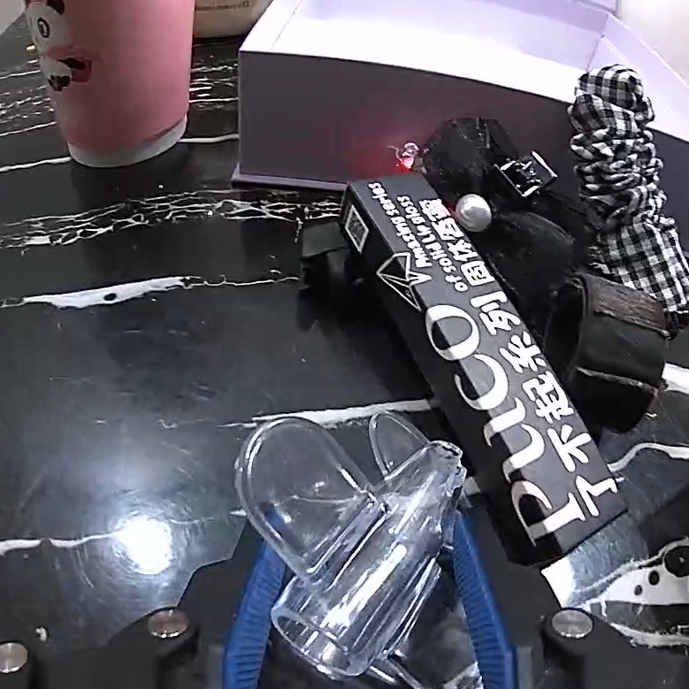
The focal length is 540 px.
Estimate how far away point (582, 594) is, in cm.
12.8
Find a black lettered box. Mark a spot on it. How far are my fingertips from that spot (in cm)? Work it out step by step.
Where the fingertips would meet: pixel (363, 521), depth ≈ 13.1 cm
Black lettered box: pixel (545, 482), depth ≈ 12.3 cm
Forward = object depth - fingertip depth = 12.3 - 13.1 = -0.8 cm
Right of the fingertips ≈ 4.3 cm
Down from the fingertips ≈ -1.0 cm
Distance = √(forward² + right² + down²) = √((-0.8)² + 4.3² + (-1.0)²) = 4.5 cm
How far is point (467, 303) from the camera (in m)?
0.140
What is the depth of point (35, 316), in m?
0.158
